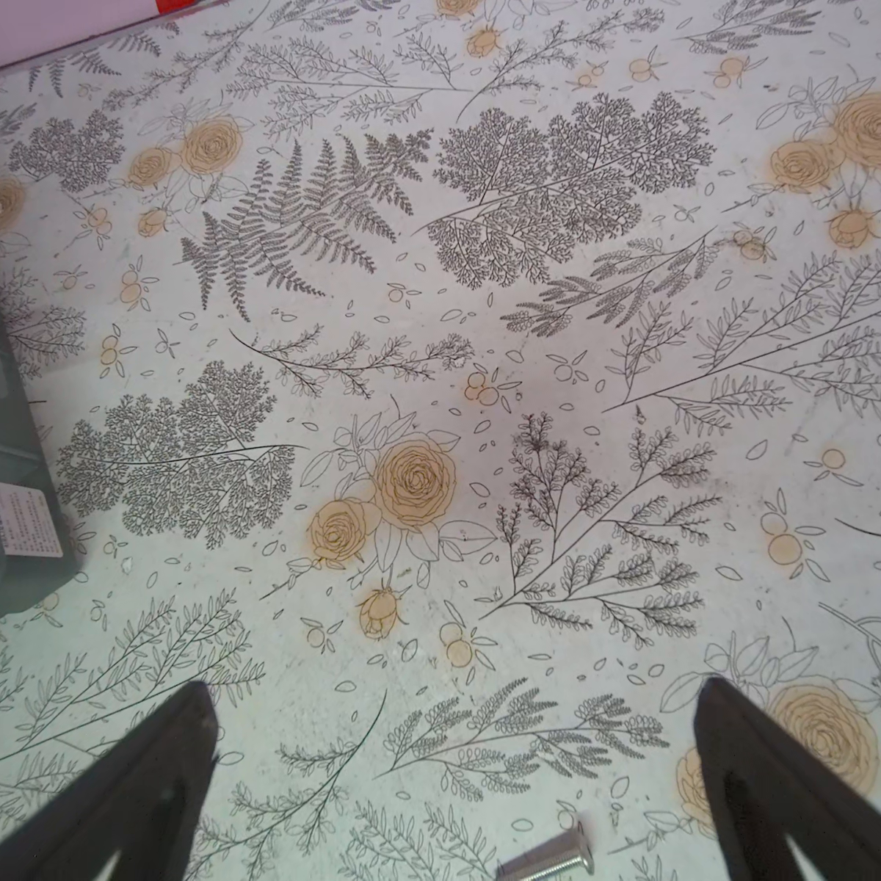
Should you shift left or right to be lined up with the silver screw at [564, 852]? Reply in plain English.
For alignment with the silver screw at [564, 852], the direction of travel is right.
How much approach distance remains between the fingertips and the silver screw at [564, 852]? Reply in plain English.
Looking down the gripper's axis, the fingertips are behind the silver screw at [564, 852] by 0.038 m.
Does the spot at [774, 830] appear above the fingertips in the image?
No.
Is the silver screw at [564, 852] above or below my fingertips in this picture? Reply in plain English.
The silver screw at [564, 852] appears below the fingertips in the picture.
